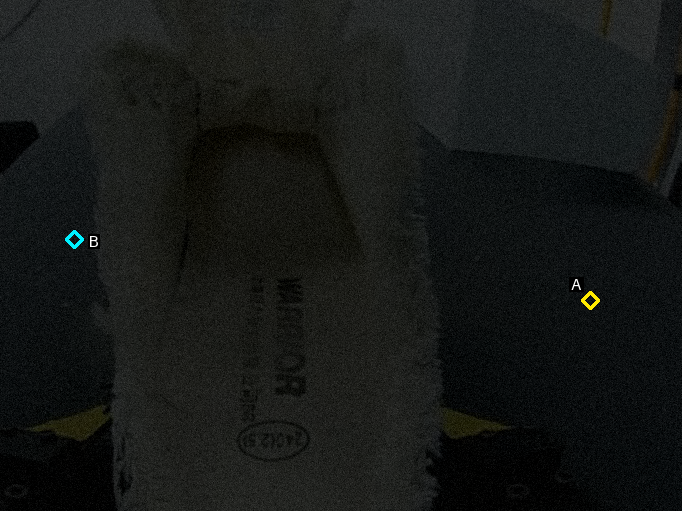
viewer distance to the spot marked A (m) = 0.187
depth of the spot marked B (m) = 0.172
